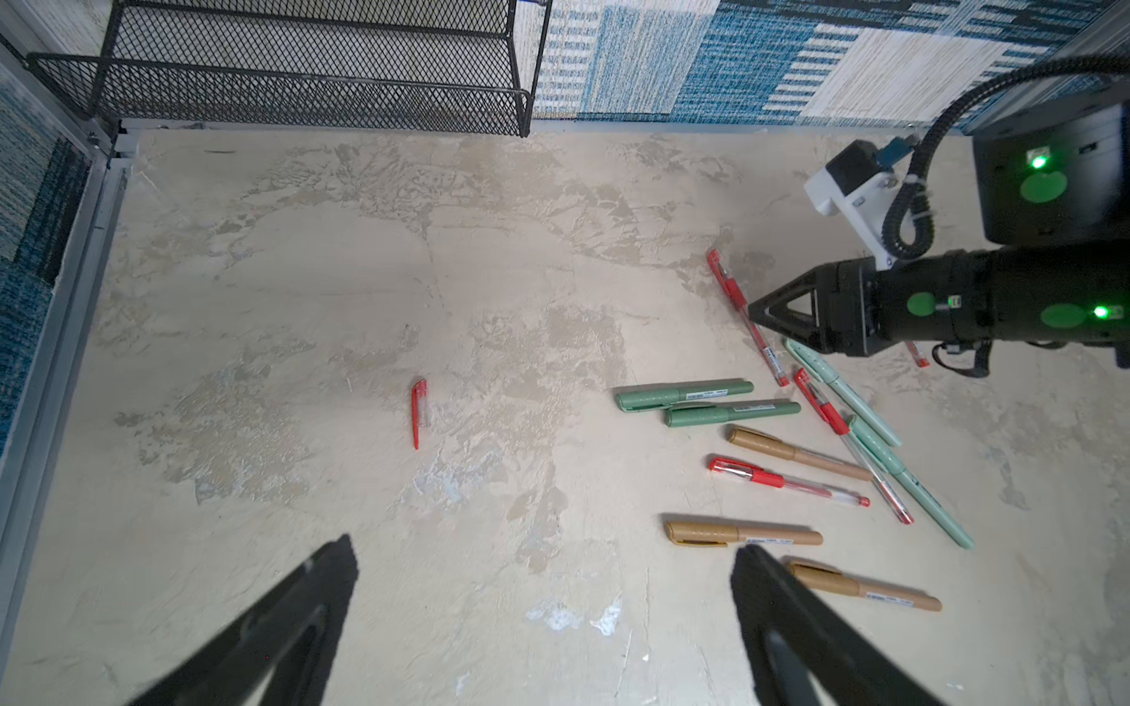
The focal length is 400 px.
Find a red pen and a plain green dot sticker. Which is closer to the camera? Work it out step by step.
Red pen: pixel (724, 277), depth ≈ 42.4 cm
Plain green dot sticker: pixel (920, 305), depth ≈ 26.8 cm
Depths: 26.8 < 42.4
Closer: plain green dot sticker
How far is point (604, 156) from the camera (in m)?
0.468
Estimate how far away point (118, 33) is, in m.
0.313
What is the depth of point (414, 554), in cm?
28.2
